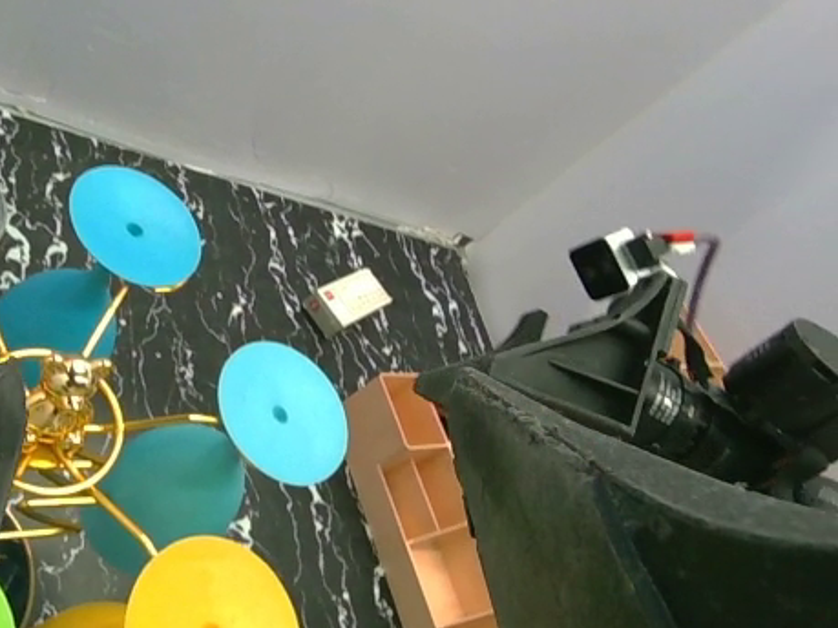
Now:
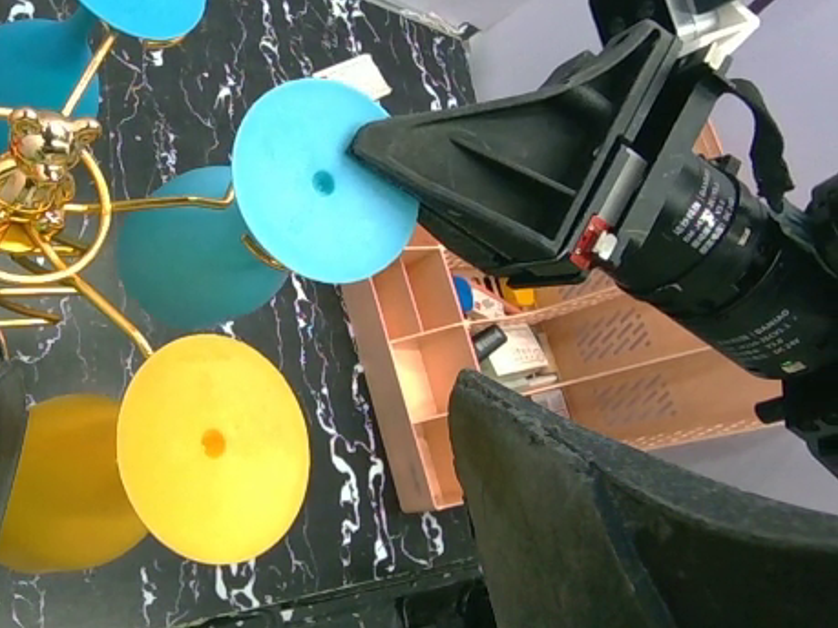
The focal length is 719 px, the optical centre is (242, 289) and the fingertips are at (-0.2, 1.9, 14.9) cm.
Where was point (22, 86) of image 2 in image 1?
[53, 328]
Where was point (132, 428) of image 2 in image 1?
[138, 620]
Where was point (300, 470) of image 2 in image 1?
out of view
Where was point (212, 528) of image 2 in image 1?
out of view
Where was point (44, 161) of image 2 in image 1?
[68, 393]
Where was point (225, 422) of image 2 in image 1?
[222, 617]
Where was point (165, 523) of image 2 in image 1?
out of view
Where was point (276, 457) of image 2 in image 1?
out of view
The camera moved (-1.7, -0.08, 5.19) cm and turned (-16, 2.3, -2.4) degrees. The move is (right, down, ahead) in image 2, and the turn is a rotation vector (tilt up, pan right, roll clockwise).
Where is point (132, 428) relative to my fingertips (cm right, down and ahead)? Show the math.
Same point in image 1: (138, 620)
Lens distortion: small, but the parallax is too slight for a reliable depth
Estimated depth ≈ 22.0 cm
Right of the camera = (x - centre x) × depth / focal length = (132 - 242) × 22.0 / 719 = -3.4 cm
Down from the camera = (y - centre y) × depth / focal length = (428 - 289) × 22.0 / 719 = 4.3 cm
Offset = (right, down, depth) - fingertips = (-3.4, 4.3, 22.0) - (-0.2, 1.9, 14.9) = (-3.2, 2.4, 7.1) cm
Between the fingers? no
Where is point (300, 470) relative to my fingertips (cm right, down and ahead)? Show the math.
Same point in image 1: out of view, so can't triangulate
Estimated depth ≈ 25.1 cm
Right of the camera = (x - centre x) × depth / focal length = (300 - 242) × 25.1 / 719 = 2.0 cm
Down from the camera = (y - centre y) × depth / focal length = (470 - 289) × 25.1 / 719 = 6.3 cm
Offset = (right, down, depth) - fingertips = (2.0, 6.3, 25.1) - (-0.2, 1.9, 14.9) = (2.2, 4.4, 10.2) cm
Between the fingers? no
